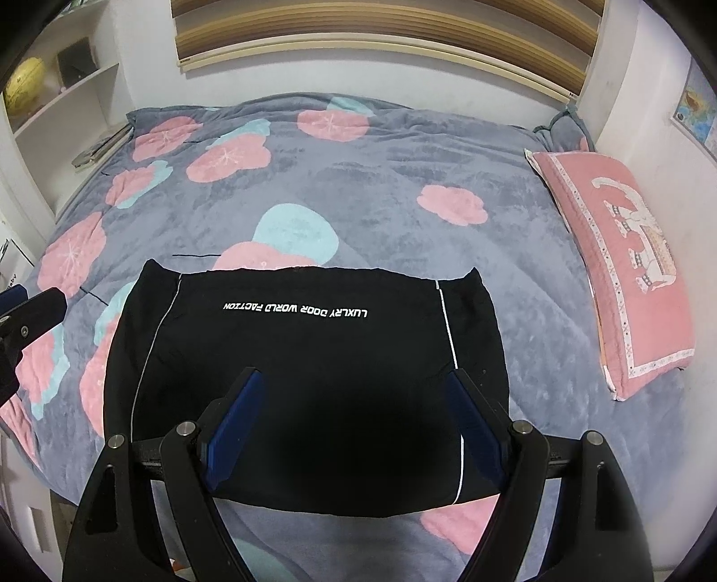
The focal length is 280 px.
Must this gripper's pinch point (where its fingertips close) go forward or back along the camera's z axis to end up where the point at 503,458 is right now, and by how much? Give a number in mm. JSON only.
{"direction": "back", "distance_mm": 64}

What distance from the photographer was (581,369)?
0.36 metres

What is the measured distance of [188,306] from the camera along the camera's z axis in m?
0.33

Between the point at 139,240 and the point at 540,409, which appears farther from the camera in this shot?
the point at 139,240

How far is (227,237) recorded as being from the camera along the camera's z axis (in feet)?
1.60

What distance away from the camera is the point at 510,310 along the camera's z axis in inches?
16.75

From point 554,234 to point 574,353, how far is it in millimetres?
306

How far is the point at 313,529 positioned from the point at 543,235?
0.71m

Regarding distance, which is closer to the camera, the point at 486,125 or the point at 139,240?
the point at 139,240

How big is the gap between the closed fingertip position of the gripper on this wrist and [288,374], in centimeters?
18.2

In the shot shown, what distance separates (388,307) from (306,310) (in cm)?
9.9

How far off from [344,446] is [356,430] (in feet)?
0.07

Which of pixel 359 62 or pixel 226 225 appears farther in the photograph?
pixel 359 62

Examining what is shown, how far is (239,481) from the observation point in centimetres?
24.1

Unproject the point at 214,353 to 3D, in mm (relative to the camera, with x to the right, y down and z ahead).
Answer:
(-170, 66, 294)

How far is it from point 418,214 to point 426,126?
392 mm

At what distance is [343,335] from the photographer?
0.31 metres

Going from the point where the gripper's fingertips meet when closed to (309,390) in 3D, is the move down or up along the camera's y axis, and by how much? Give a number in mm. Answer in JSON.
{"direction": "down", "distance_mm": 62}

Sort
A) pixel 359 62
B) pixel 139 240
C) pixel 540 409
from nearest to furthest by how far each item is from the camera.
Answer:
pixel 540 409 < pixel 139 240 < pixel 359 62

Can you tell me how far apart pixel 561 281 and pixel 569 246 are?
0.13 m

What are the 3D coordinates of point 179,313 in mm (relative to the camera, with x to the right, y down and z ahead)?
(-245, 21, 326)

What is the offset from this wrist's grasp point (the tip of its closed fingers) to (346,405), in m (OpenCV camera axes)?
(-0.013, 0.078, 0.149)

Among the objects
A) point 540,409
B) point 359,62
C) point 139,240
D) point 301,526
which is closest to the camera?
point 301,526

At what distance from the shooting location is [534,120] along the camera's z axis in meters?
0.69

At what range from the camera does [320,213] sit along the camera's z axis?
52.7cm

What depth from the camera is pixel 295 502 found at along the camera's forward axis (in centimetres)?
23.6

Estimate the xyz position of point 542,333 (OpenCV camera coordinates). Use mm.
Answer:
(323, 62, 401)
